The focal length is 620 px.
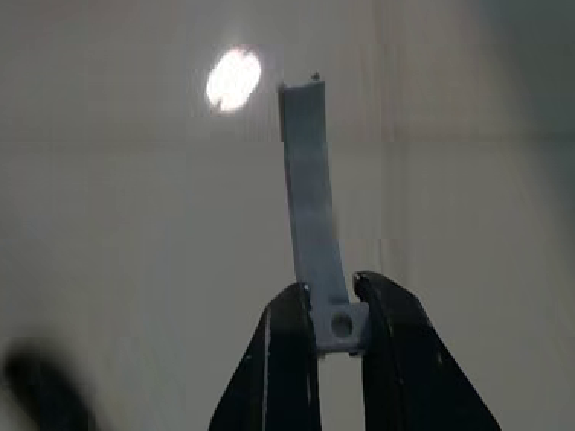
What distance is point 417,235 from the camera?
77.3cm

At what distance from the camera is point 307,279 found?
102 mm

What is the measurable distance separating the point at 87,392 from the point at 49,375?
43 mm

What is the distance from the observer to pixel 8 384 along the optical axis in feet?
2.083

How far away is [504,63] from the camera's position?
0.827m

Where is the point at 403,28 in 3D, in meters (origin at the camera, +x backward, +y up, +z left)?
(-0.797, 0.243, -0.150)

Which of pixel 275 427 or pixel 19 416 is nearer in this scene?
pixel 275 427

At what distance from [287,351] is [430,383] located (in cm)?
1.9

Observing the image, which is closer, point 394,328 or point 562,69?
point 394,328

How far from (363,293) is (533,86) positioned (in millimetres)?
819

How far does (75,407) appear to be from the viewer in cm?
64.1

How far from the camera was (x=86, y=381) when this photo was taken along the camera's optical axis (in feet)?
2.110

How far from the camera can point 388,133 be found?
764mm

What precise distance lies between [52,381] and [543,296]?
61.9cm

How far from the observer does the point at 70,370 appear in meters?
0.644

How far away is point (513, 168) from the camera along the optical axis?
2.706 ft

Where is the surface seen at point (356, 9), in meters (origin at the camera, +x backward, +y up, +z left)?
(-0.783, 0.262, -0.087)

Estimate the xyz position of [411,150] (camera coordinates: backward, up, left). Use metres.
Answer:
(-0.776, 0.083, -0.155)

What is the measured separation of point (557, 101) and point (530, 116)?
4.8 cm

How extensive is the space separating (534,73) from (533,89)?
2.2cm

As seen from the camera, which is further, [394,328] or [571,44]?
[571,44]
